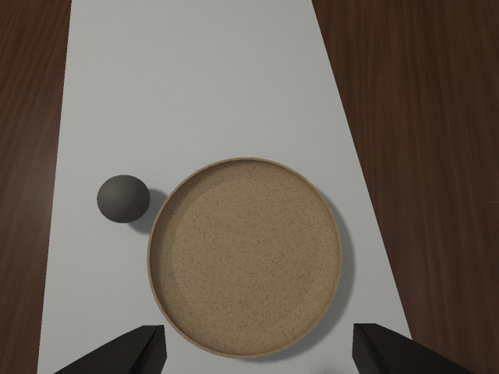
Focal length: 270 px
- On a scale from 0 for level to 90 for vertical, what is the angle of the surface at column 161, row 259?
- 33 degrees
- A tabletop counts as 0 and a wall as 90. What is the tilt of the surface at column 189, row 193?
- 30 degrees
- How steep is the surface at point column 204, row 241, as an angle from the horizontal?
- 0 degrees
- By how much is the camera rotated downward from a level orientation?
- 71 degrees
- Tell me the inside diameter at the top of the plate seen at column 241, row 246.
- 14 cm
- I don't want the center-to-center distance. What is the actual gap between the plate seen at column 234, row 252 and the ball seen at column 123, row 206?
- 1 cm
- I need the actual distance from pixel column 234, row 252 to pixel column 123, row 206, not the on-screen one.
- 9 cm
